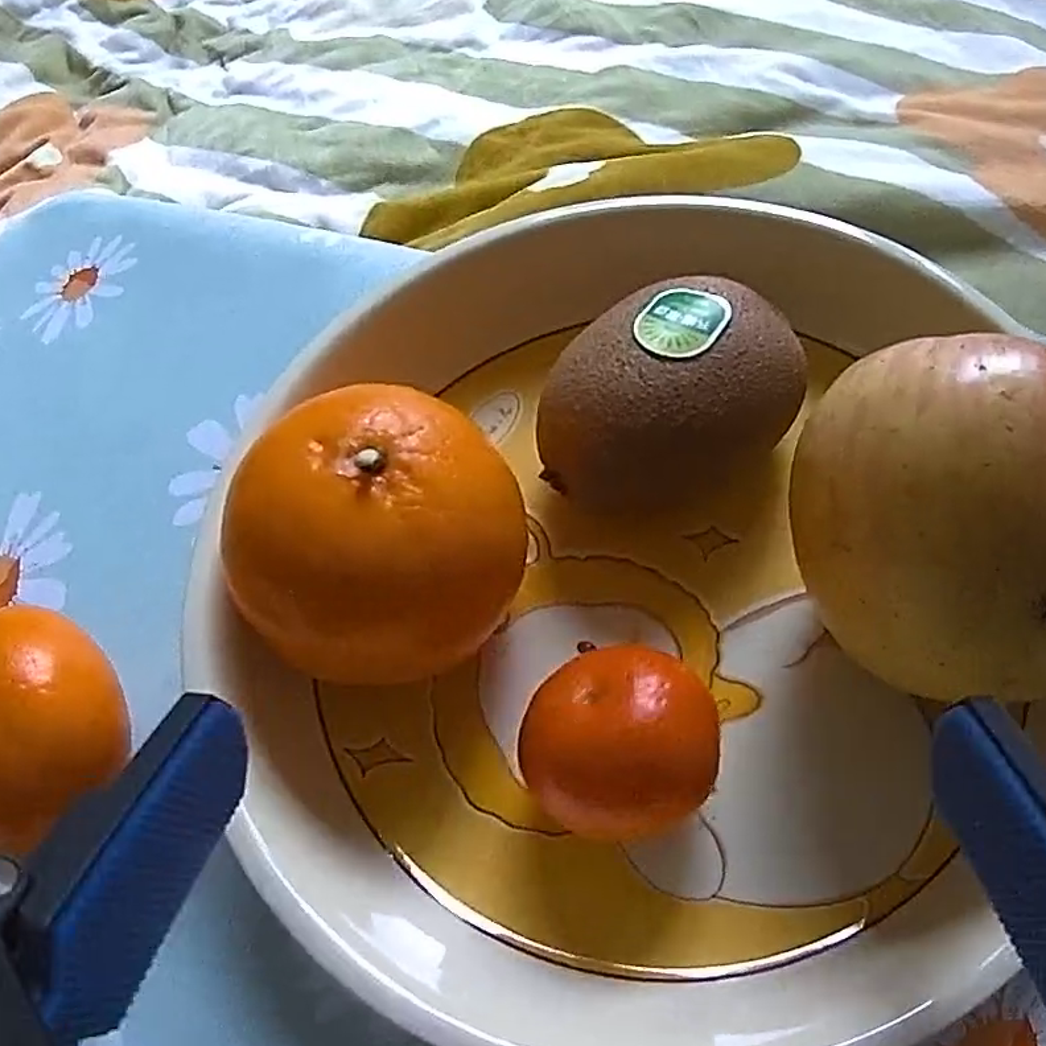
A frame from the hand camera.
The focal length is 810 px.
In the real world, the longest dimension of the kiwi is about 6.2 centimetres.
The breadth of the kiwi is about 4.4 centimetres.
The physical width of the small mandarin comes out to 3.4 centimetres.
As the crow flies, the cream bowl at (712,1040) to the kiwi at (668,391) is 12.1 centimetres.
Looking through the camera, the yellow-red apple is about 10.9 centimetres away.
